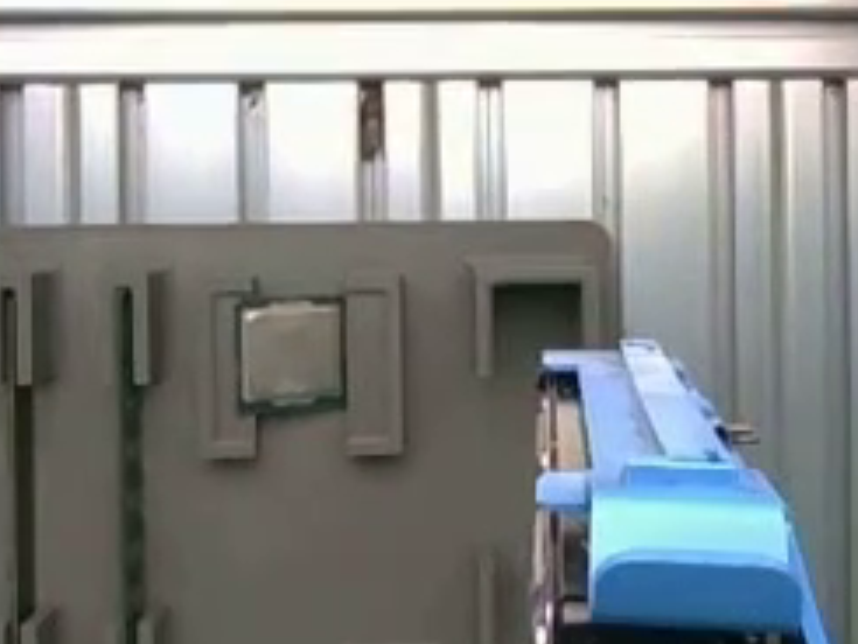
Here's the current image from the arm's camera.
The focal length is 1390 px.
Prompt: On screen, relative to the chip, is the grey tray at pixel (215, 575) up or down?
Response: down

Prompt: Is the chip more than 0.07 meters in width? (Y/N)
Response: N

Prompt: Which direction must the grey tray at pixel (215, 575) be moved, horizontally, to be centred in the photograph?
Response: right

